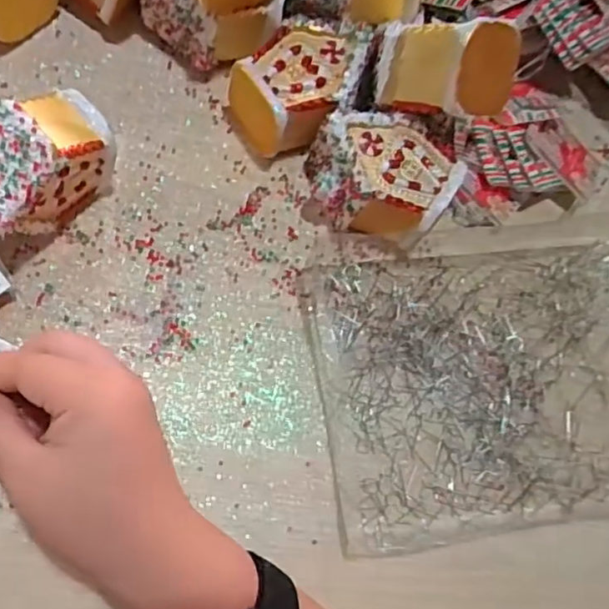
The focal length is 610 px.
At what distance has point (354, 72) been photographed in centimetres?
38.0

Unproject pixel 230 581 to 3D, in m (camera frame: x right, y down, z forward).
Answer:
(-0.031, 0.118, 0.247)

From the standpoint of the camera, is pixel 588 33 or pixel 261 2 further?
pixel 588 33

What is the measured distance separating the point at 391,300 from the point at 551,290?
10.5cm

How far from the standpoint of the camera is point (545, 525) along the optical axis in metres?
0.368

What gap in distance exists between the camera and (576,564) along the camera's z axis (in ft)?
1.213

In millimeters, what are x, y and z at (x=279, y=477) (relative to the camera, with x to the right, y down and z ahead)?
(-15, 98, 338)

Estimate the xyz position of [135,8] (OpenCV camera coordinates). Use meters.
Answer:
(-0.108, -0.183, 0.395)

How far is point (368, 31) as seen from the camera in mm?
388

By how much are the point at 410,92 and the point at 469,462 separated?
0.694 ft

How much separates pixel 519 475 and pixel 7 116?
0.338 m

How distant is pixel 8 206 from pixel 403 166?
0.710 ft

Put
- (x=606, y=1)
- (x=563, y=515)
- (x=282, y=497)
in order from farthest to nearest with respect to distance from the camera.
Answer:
(x=606, y=1)
(x=563, y=515)
(x=282, y=497)

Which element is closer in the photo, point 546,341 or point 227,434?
point 227,434

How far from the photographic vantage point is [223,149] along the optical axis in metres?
0.396

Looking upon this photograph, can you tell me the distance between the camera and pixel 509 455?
1.213ft

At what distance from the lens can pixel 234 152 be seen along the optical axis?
397 mm

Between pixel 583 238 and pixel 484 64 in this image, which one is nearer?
pixel 484 64

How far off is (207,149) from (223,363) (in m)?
0.138

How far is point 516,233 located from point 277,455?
21.0 cm

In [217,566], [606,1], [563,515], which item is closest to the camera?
[217,566]

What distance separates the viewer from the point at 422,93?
0.366 m

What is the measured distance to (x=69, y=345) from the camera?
0.831ft
